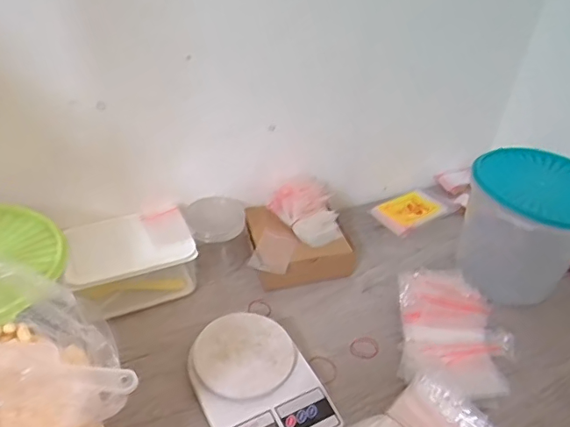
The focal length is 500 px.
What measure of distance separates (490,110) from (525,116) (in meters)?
0.122

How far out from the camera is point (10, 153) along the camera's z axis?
0.669 metres

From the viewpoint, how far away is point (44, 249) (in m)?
0.582

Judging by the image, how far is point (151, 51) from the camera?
2.145 feet

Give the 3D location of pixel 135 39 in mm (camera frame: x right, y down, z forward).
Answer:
(-188, -218, 636)

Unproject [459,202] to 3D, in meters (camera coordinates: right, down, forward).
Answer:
(0.354, -0.021, 0.994)

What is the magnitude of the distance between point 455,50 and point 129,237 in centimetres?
96.7

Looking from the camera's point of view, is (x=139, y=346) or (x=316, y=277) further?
(x=316, y=277)

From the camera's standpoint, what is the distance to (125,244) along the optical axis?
0.751 meters

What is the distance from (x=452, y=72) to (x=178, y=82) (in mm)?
872

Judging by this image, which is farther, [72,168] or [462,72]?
[462,72]

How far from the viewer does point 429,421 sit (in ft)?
1.985

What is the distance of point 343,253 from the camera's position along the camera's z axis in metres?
0.807

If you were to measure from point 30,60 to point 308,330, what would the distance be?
53.2cm

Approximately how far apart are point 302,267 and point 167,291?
0.216 metres

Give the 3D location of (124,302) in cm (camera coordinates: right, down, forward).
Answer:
(-24.4, 13.5, 75.4)

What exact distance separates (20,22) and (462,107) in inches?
42.72

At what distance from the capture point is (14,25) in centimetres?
60.3

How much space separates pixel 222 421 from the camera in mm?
600

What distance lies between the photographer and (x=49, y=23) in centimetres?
60.2

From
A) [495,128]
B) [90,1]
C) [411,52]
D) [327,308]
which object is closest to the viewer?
[90,1]

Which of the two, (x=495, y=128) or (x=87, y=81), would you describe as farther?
(x=495, y=128)

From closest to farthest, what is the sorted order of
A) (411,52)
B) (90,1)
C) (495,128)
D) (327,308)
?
(90,1) → (327,308) → (495,128) → (411,52)
